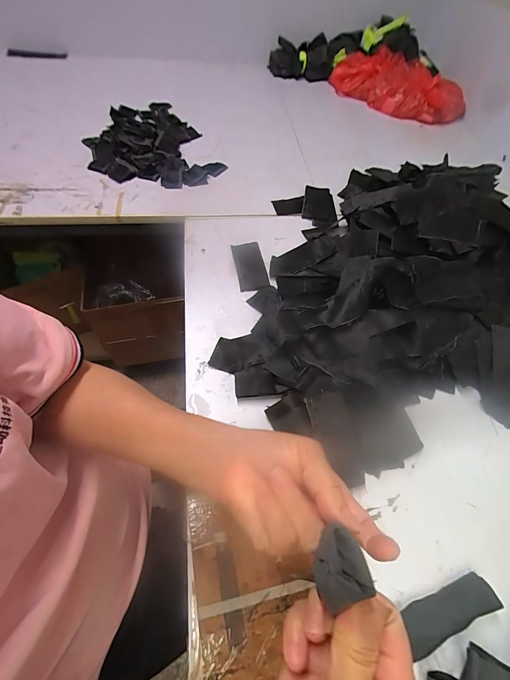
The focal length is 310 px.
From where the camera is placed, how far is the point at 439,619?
30.9 centimetres

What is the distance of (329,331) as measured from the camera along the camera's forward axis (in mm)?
452

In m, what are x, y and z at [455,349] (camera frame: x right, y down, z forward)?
(0.299, 0.014, 0.461)

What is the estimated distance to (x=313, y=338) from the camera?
0.446m

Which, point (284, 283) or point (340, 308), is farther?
point (284, 283)

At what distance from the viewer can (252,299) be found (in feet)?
1.736

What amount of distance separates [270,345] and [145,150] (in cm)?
62.1

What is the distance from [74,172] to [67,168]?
0.057 feet

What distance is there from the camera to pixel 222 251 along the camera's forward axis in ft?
1.974

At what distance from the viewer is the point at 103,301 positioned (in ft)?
3.005

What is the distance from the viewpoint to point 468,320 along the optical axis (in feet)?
1.550

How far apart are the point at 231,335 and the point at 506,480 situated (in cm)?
41.9

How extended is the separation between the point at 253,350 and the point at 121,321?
62.7 cm

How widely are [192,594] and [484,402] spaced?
451 millimetres

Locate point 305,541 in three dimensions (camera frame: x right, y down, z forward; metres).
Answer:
(0.029, 0.117, 0.179)

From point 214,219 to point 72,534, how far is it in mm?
571

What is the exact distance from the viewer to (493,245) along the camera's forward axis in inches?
22.85

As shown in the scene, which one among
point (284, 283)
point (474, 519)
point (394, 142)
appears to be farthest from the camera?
point (394, 142)

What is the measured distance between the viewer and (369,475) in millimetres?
390

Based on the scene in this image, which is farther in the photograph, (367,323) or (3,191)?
(3,191)

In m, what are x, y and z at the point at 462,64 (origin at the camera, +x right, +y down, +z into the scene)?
(0.635, -0.841, 0.943)

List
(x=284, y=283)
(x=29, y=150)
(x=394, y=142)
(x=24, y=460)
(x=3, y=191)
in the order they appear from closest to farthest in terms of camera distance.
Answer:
(x=24, y=460) < (x=284, y=283) < (x=3, y=191) < (x=29, y=150) < (x=394, y=142)

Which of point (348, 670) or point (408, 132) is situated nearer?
point (348, 670)
